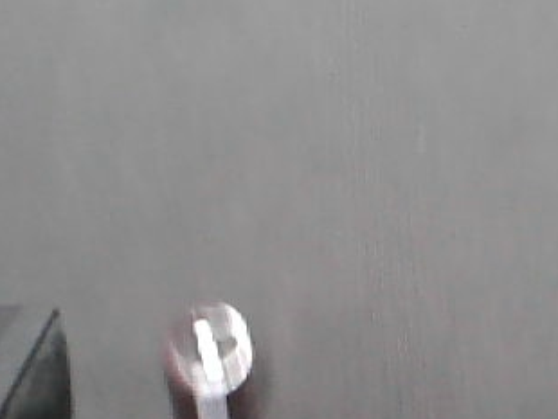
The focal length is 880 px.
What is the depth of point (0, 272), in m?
0.36
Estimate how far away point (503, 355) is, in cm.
34.3
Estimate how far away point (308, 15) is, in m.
0.52
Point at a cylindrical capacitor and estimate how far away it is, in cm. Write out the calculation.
Location: (207, 347)
Edges: (168, 383), (251, 383)
Size in the image = 251 − 168 = 83 px
Real size ≈ 2.7 cm
Distance from the camera = focal length × real size / size in the image = 880 × 2.7 / 83 = 28.6 cm
